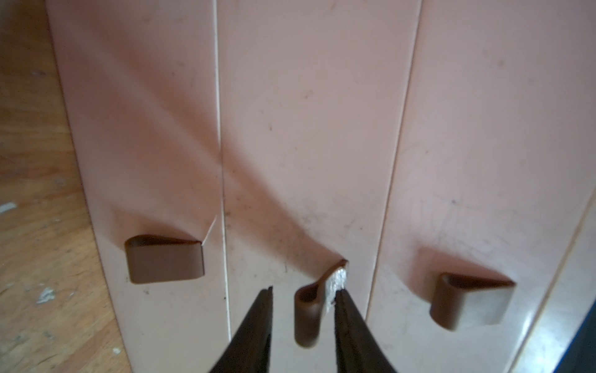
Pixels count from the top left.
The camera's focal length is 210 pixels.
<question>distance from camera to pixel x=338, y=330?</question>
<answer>Roughly 3 in from the viewpoint.</answer>
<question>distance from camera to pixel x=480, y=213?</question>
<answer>Roughly 3 in from the viewpoint.</answer>
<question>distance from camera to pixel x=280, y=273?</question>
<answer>Roughly 4 in from the viewpoint.</answer>
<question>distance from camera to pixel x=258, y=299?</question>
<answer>Roughly 3 in from the viewpoint.</answer>
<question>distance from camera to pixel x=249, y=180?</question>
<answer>Roughly 4 in from the viewpoint.</answer>
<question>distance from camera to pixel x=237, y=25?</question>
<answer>Roughly 3 in from the viewpoint.</answer>
